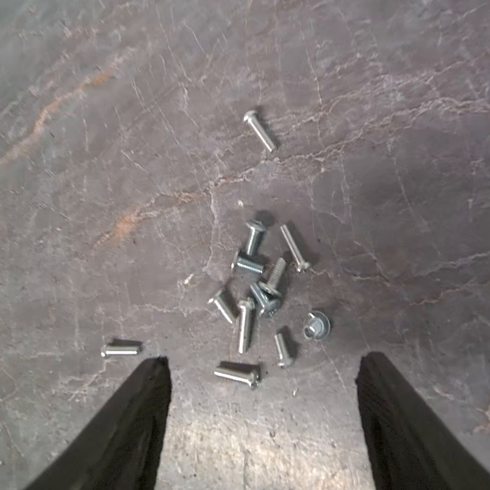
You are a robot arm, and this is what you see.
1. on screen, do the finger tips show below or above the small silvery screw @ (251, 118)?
In the frame, the finger tips are below the small silvery screw @ (251, 118).
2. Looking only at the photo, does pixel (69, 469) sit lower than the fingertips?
Yes.
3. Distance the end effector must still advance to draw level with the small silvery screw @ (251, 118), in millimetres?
That'd be 107 millimetres.
